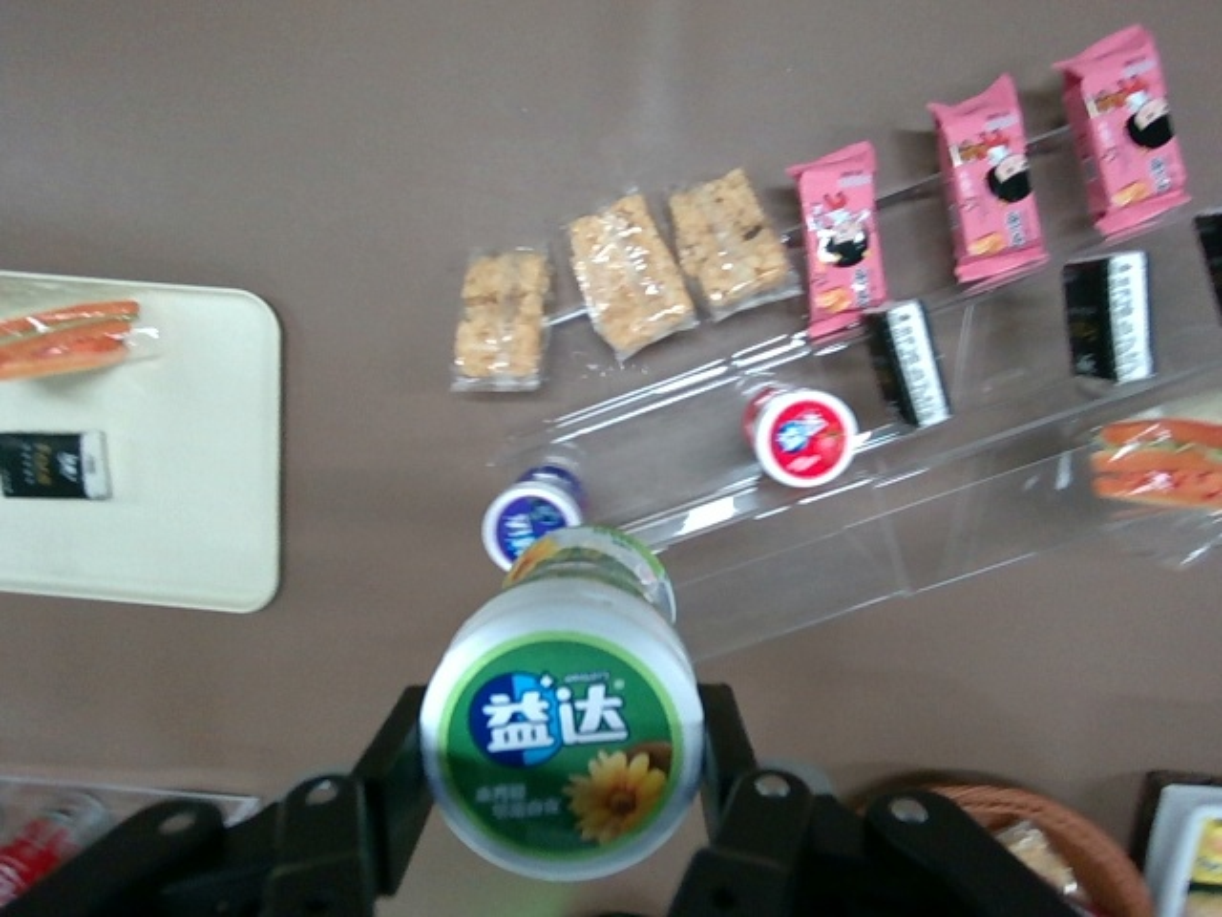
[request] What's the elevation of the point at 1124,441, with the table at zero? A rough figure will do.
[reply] About 17 cm
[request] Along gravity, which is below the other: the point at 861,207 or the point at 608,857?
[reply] The point at 861,207
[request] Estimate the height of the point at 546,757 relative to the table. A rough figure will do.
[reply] About 46 cm
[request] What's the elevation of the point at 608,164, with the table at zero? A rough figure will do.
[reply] About 0 cm
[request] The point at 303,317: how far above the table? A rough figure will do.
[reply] About 0 cm
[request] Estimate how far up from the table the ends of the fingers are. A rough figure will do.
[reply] About 44 cm
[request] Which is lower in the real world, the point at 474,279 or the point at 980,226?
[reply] The point at 474,279
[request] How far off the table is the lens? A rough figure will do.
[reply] About 58 cm
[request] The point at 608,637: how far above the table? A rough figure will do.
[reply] About 46 cm
